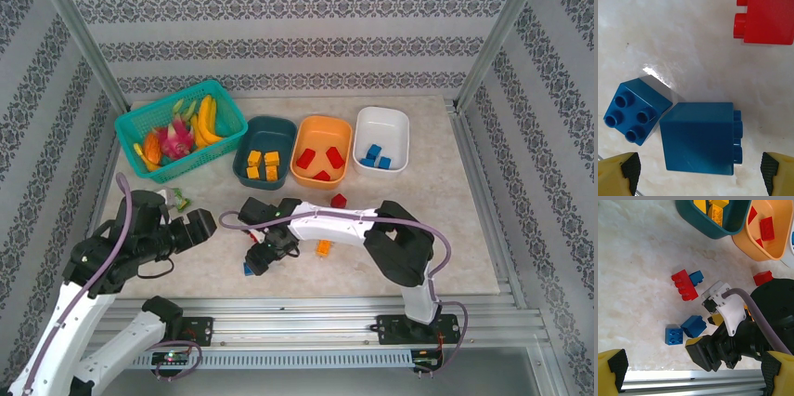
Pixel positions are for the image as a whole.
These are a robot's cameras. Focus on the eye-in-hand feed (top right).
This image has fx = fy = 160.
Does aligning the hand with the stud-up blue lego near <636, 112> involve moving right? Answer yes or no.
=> No
